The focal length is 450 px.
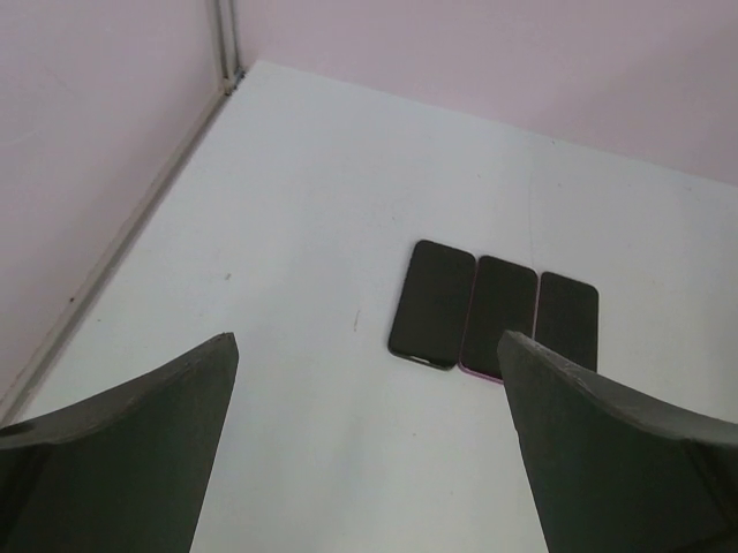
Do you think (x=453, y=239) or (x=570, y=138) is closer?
(x=453, y=239)

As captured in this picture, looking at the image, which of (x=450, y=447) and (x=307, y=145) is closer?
(x=450, y=447)

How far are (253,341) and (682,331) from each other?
479 mm

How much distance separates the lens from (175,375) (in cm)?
10.4

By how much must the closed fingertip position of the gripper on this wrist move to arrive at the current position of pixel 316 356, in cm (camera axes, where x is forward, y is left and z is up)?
(28.7, 5.3, -5.6)

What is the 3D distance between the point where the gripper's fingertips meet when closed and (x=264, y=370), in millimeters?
297

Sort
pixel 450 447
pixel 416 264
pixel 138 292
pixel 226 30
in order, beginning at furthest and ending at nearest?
pixel 226 30, pixel 416 264, pixel 138 292, pixel 450 447

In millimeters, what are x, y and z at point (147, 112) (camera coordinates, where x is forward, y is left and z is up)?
(525, 265, 197)

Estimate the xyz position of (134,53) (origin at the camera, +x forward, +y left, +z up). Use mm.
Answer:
(477, 255, 242)

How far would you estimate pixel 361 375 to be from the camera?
1.418 feet

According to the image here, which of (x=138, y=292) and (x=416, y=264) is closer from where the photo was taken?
(x=138, y=292)

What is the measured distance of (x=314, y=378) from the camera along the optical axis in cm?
42.4

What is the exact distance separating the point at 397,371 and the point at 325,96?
43.0cm

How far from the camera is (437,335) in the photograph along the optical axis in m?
0.461

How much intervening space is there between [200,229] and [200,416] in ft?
1.378

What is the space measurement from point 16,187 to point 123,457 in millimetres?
406

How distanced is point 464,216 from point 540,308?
0.485ft

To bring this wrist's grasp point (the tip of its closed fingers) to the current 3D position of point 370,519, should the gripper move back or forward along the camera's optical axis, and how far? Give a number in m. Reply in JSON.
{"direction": "forward", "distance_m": 0.216}

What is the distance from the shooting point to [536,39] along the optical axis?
575 millimetres

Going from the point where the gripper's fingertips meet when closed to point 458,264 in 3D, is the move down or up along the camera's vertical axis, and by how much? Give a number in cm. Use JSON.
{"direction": "up", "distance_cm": 3.6}

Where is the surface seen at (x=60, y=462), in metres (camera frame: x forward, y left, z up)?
(0.065, 0.046, -0.027)

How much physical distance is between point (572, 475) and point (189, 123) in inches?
25.99

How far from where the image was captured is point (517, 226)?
570 millimetres

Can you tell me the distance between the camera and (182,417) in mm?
106

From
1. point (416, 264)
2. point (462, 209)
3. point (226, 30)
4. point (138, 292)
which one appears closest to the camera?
point (138, 292)

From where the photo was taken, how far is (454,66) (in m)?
0.624

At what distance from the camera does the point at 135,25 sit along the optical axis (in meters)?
0.467
